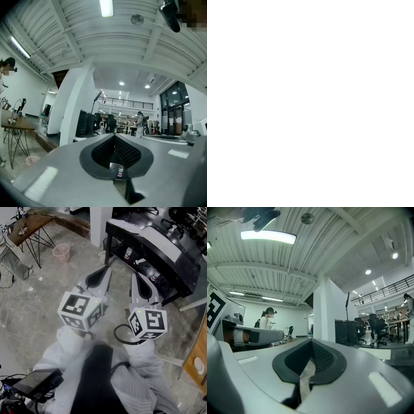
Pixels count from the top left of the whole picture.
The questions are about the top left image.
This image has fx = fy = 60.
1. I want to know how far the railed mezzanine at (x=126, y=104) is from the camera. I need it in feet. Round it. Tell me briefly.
Depth: 22 feet.
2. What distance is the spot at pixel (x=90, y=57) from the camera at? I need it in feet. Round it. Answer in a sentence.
I'd say 5 feet.
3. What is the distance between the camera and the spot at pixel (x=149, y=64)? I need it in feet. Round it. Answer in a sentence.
The camera is 4 feet from the spot at pixel (x=149, y=64).
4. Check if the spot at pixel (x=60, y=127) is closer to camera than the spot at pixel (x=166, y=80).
Yes.
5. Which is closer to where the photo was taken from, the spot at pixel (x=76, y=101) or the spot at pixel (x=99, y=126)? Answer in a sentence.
The spot at pixel (x=76, y=101) is the nearer one.
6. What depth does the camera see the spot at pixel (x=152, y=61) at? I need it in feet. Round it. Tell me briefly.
Looks like 4 feet.
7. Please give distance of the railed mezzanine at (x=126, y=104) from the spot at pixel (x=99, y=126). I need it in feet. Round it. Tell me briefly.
Around 16 feet, point to point.
